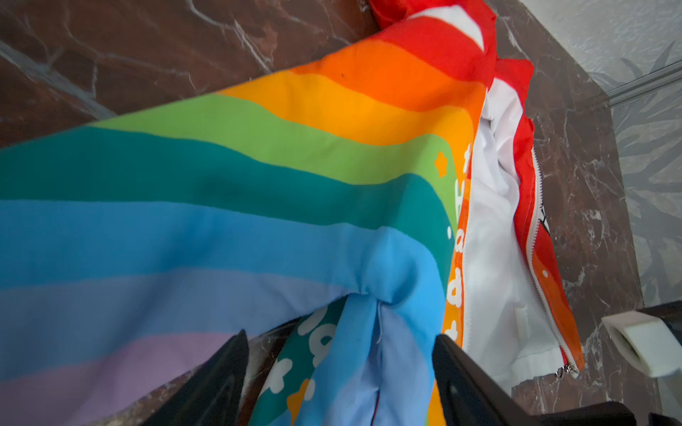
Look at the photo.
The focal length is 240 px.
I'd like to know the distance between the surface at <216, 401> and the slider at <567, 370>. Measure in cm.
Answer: about 43.0 centimetres
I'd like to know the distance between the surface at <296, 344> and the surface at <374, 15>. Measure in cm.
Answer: about 29.0 centimetres
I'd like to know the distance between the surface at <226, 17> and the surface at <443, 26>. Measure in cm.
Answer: about 16.9 centimetres
